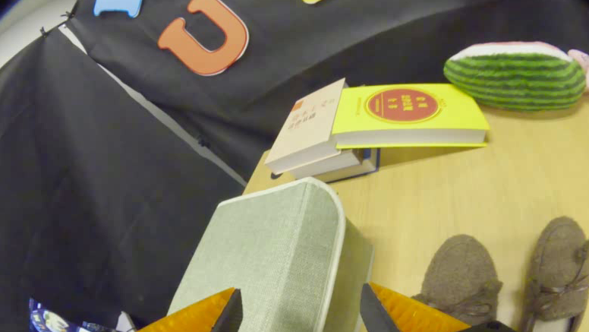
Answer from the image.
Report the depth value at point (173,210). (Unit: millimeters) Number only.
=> 943
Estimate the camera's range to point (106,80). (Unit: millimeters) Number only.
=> 851
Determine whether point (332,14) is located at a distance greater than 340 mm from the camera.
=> yes
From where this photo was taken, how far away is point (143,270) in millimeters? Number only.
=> 818
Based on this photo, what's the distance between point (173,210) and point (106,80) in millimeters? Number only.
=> 784
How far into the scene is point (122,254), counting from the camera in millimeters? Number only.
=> 788
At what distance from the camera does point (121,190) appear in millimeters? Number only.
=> 841
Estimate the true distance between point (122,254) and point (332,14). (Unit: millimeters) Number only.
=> 1217
